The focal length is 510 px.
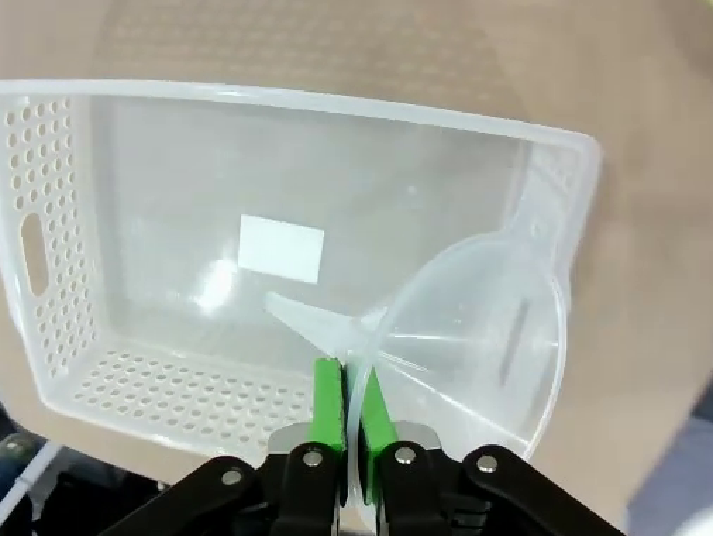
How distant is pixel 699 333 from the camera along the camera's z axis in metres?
0.296

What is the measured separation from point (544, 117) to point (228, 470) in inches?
9.28

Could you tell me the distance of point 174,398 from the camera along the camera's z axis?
1.043ft

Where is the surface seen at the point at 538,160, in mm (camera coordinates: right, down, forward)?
(99, -58, 260)

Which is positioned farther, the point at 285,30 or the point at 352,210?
the point at 352,210

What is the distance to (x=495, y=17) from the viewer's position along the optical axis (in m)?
0.234

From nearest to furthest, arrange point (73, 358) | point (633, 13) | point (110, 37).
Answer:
point (633, 13) < point (110, 37) < point (73, 358)

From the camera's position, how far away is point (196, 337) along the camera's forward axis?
1.138 feet

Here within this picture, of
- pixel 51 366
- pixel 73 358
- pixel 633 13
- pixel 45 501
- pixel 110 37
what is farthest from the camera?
pixel 45 501

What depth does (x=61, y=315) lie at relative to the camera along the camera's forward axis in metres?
0.298

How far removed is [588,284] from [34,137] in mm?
339

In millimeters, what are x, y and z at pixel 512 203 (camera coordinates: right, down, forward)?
(88, -36, 278)

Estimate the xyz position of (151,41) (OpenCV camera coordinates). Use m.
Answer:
(-0.118, -0.132, 0.260)

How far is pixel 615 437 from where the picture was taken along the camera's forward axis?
0.344 metres

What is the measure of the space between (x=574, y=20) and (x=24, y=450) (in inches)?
83.29

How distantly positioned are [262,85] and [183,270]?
0.438 feet

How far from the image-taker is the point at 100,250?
32.6cm

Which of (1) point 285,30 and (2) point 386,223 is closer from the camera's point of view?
(1) point 285,30

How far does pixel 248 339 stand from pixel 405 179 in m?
0.153

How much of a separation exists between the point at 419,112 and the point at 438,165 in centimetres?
7.5

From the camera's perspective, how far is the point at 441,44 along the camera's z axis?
9.63 inches

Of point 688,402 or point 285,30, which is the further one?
point 688,402

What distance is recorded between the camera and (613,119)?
247 mm
